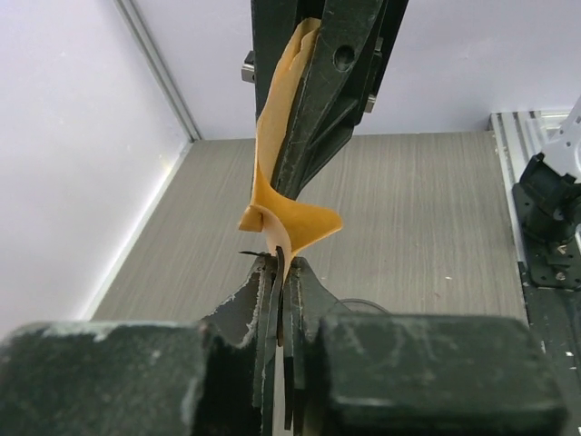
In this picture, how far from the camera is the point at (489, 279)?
about 527 mm
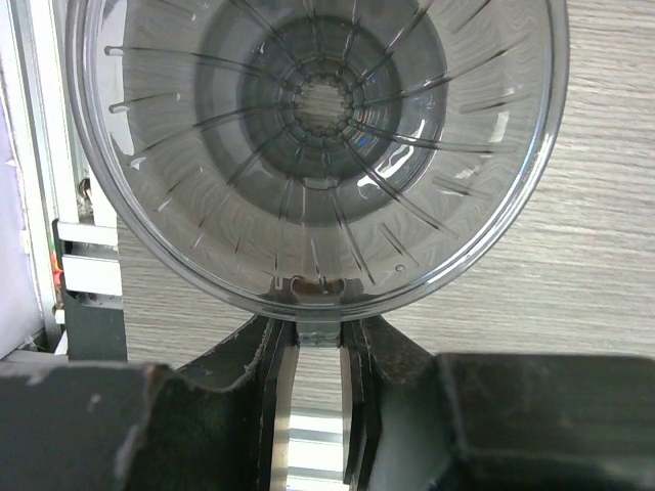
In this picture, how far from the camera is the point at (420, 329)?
about 201 mm
